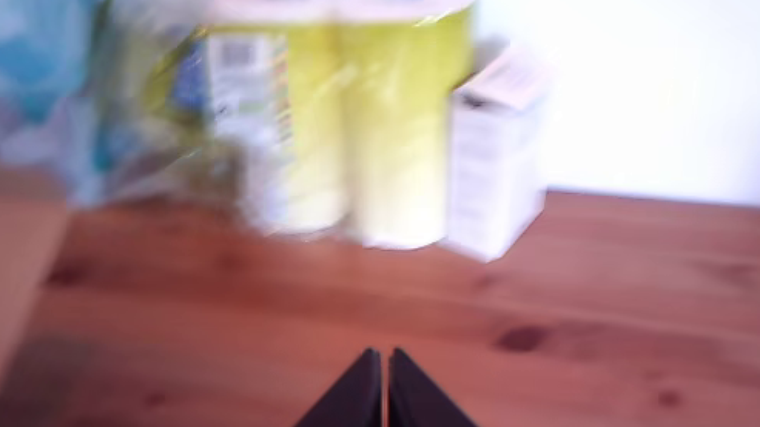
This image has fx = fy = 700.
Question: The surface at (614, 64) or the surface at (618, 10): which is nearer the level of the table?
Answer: surface at (614, 64)

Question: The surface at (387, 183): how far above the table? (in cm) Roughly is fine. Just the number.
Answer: 7

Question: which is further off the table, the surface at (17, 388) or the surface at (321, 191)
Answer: surface at (321, 191)

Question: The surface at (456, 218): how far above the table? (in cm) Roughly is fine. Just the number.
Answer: 3

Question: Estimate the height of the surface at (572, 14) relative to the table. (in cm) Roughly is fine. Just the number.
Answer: 19

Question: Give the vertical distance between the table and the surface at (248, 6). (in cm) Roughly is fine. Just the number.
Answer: 22

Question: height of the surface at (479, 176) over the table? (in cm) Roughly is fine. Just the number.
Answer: 8

